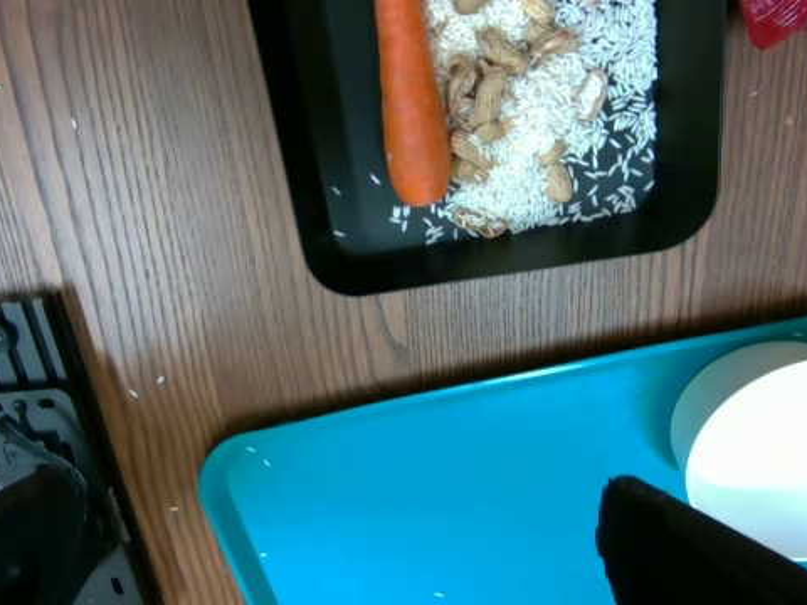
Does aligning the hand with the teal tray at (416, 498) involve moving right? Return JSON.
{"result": true}
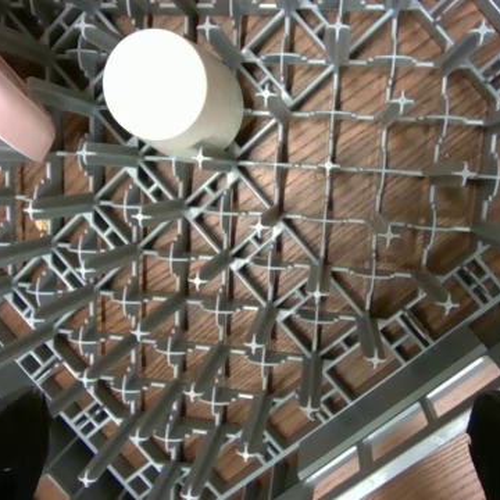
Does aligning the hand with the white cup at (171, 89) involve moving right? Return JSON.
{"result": false}
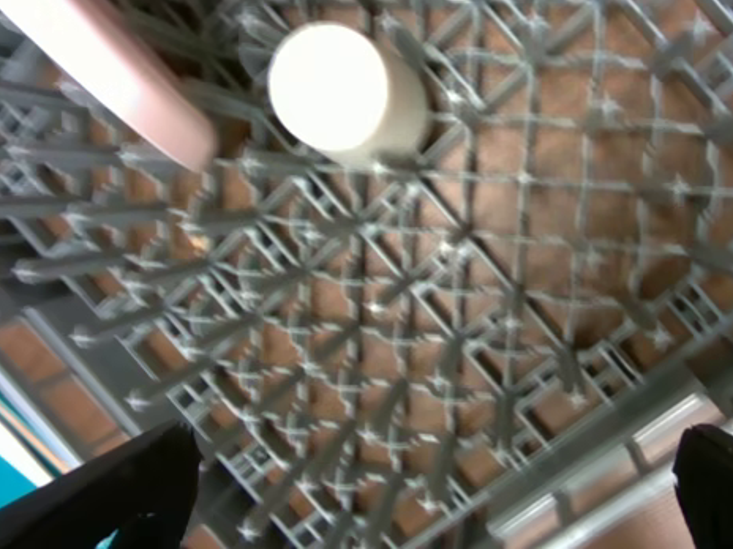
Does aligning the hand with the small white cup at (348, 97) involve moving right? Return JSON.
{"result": false}
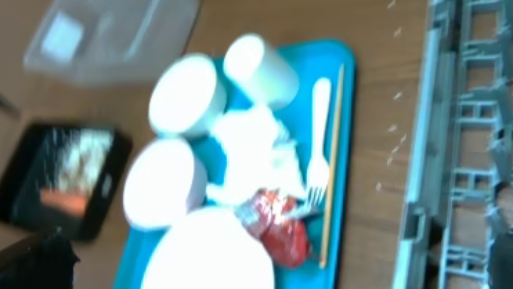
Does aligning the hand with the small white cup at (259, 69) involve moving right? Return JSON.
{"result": false}
